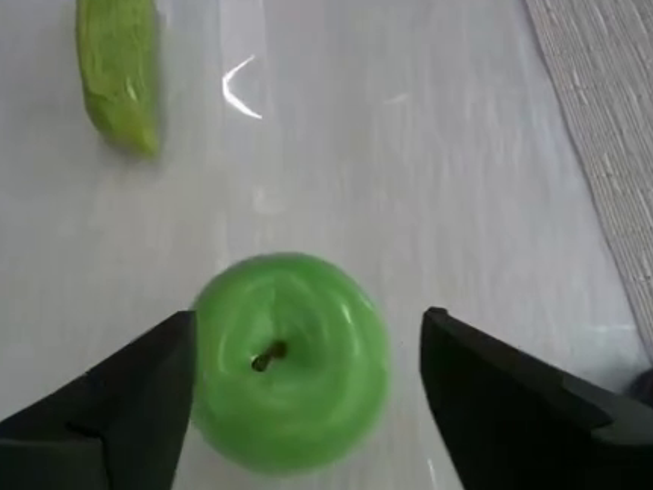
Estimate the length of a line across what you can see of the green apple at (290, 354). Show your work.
Real size ≈ 7.9 cm
Edge pixels: (285, 474), (295, 253)
Size in pixels = √((295 - 285)² + (474 - 253)²) = 221 px
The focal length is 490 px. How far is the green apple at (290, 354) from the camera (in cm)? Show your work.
Depth = focal length · real size / size in pixels = 490 · 7.9 / 221 = 17.5 cm
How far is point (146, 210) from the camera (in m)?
0.26
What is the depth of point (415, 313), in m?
0.23
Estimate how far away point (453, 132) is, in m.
0.27
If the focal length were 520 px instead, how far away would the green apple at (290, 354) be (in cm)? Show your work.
Depth = focal length · real size / size in pixels = 520 · 7.9 / 221 = 18.6 cm
